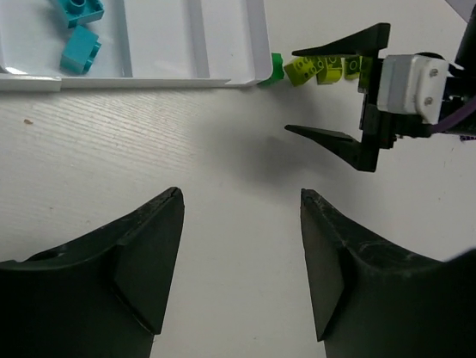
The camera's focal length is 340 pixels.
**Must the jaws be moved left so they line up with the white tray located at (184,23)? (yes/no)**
Yes.

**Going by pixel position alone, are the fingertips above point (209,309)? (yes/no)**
Yes.

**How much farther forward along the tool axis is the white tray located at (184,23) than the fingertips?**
In the gripper's forward direction, the gap from the tips to the white tray located at (184,23) measures 27.3 cm.

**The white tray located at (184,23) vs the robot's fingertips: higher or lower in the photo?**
The white tray located at (184,23) is higher in the photo.

